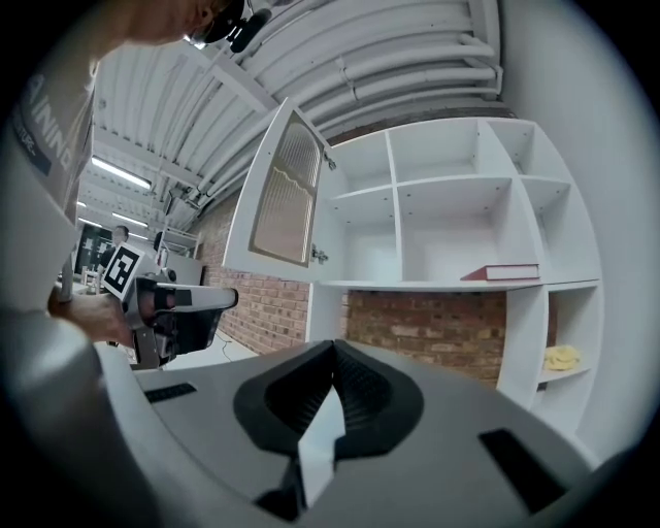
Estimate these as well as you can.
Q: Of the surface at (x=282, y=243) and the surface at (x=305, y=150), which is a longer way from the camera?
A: The farther one is the surface at (x=305, y=150).
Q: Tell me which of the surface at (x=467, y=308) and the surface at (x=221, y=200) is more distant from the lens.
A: The surface at (x=221, y=200) lies farther out.
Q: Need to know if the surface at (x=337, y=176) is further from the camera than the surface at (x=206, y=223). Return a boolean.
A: False
